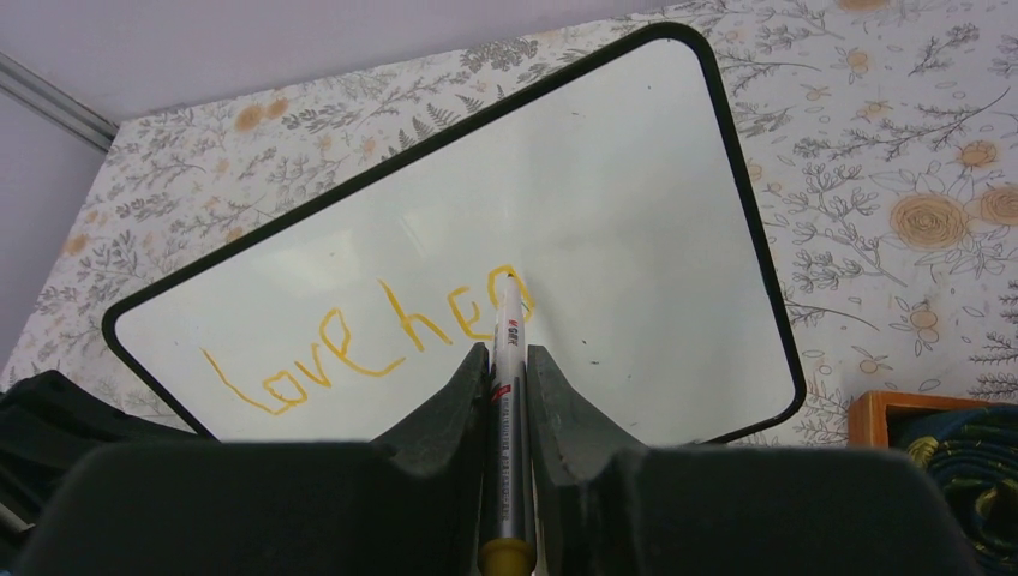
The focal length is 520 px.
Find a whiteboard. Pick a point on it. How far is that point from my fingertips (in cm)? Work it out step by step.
Where the fingertips would meet: pixel (511, 358), depth ≈ 14.9 cm
Whiteboard: pixel (578, 191), depth ≈ 21.7 cm
Ahead = object depth − fingertip depth = 21.7 − 14.9 = 6.8 cm
Right of the fingertips ≈ 2.8 cm
Down from the fingertips ≈ -6.1 cm
Distance = √(ahead² + right² + down²) = √(6.8² + 2.8² + (-6.1)²) = 9.6 cm
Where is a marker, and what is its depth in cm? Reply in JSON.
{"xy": [507, 552], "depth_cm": 8.4}
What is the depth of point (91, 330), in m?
0.54
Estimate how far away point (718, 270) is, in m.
0.24
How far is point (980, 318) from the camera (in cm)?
29.0
